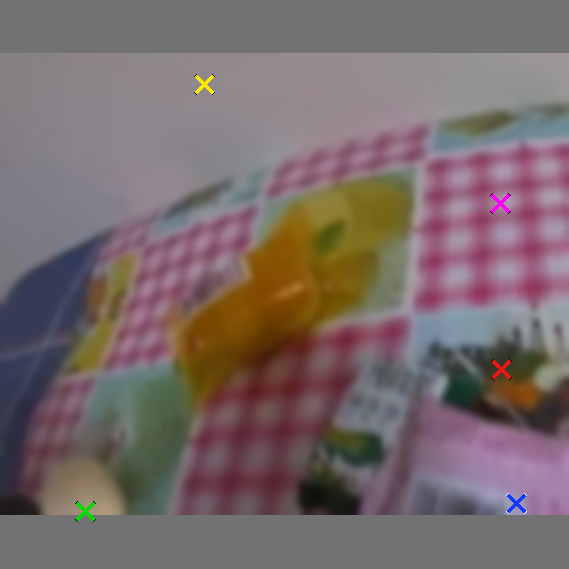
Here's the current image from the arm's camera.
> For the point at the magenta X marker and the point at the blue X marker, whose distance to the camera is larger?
point at the magenta X marker
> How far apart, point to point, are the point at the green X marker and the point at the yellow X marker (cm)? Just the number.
31.6
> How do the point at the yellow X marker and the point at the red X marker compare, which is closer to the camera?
point at the red X marker
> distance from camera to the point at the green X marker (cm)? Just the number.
25.8
